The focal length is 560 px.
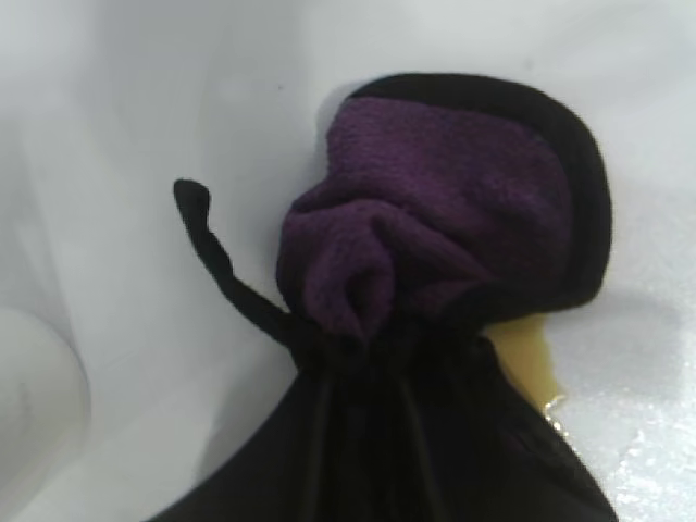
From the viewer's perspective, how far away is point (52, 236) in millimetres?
158

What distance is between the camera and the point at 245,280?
154 millimetres

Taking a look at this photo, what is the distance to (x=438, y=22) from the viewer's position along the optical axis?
14.4 cm

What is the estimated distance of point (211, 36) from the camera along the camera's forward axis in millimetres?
150

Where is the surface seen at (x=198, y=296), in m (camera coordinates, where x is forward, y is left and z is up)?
(0.155, 0.043, -0.013)

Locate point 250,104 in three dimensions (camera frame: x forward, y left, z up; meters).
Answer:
(0.151, 0.027, 0.039)

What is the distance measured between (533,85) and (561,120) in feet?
0.04

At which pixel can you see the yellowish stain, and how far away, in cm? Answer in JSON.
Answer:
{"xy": [530, 360], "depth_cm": 14.7}

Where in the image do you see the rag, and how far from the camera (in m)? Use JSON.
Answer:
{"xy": [435, 273], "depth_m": 0.137}

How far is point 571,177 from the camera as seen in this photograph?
5.45 inches

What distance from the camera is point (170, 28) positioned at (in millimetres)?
151

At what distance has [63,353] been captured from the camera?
160 mm

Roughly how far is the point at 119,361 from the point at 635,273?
0.14 meters

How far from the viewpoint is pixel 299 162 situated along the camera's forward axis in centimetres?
15.0

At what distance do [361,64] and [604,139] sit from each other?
0.212ft

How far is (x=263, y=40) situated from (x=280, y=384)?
0.09m
